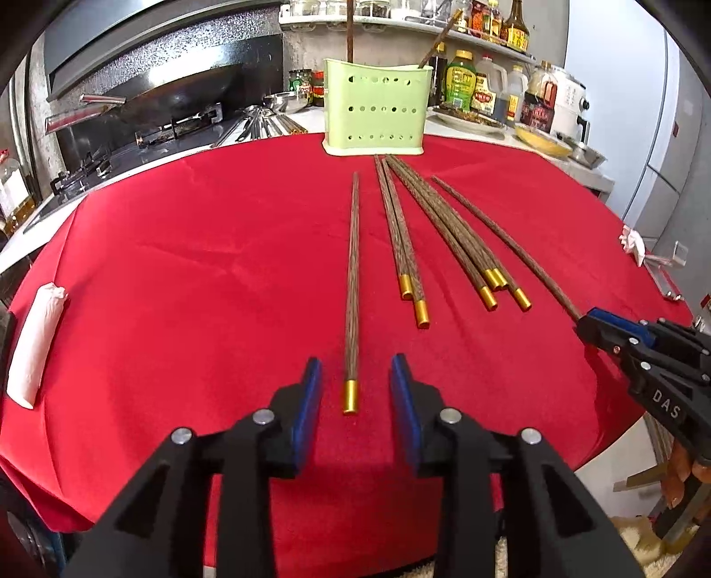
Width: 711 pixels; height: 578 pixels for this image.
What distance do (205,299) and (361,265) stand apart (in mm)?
108

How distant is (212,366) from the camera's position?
132 mm

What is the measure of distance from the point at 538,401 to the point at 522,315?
0.203ft

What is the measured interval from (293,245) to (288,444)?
15.7 centimetres

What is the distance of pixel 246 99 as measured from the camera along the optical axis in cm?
62.8

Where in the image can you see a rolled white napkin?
(33, 346)

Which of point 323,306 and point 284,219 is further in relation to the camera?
point 284,219

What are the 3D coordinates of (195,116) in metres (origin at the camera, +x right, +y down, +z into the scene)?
(-0.382, -0.440, 0.466)

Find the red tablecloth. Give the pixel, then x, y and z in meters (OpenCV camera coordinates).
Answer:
(201, 275), at (-0.112, -0.017, 0.176)

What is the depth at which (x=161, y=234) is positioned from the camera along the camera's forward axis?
8.33 inches

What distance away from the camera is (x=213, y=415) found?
4.49 inches

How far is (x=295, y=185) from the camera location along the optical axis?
26.7 cm

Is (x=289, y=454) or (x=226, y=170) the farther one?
(x=226, y=170)

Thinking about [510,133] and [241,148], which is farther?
[510,133]

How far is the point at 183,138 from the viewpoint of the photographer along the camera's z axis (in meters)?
0.451

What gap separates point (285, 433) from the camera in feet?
0.232

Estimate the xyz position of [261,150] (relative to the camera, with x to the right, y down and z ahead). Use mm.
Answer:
(-138, -222, 348)

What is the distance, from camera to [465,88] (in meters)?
0.638
